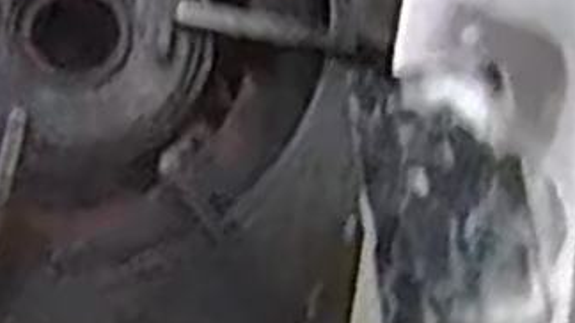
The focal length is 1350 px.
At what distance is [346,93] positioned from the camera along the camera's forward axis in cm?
57.4

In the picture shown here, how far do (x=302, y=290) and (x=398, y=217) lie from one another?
5.1 centimetres

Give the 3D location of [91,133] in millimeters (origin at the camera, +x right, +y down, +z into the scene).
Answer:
(-89, -12, 607)

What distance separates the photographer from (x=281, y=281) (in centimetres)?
56.4

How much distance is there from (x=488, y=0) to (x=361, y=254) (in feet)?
0.430

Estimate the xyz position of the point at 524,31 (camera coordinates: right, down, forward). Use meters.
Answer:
(0.104, -0.057, 0.596)

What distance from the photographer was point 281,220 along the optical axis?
57.2 cm

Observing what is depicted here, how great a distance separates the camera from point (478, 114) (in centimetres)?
58.6

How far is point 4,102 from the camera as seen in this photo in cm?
60.6

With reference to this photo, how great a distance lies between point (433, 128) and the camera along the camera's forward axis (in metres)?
0.583

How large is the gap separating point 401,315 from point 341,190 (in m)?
0.057

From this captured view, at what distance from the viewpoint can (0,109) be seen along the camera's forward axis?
606 millimetres

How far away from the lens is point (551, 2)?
0.593 metres

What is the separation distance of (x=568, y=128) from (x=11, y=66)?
9.83 inches

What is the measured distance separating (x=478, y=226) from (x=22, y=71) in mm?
216

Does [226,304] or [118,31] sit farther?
[118,31]

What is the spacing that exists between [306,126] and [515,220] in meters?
0.096

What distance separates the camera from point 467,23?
602mm

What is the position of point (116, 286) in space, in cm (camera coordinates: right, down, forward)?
(-7.2, 5.2, 56.4)
